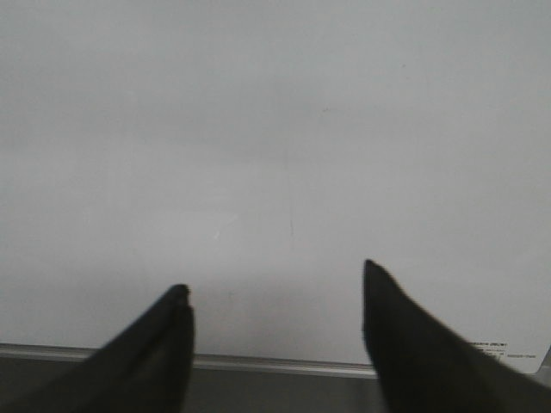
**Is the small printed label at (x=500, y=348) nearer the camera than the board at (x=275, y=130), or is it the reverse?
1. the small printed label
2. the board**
2

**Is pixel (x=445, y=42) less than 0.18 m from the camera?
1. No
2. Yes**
1

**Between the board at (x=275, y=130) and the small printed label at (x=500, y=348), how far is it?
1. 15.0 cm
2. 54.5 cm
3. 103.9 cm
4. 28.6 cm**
4

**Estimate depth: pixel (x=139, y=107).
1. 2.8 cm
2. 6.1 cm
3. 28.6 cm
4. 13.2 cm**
3

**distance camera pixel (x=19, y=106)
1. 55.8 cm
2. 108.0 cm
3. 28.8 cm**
3

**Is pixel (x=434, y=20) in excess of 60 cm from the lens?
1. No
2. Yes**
1

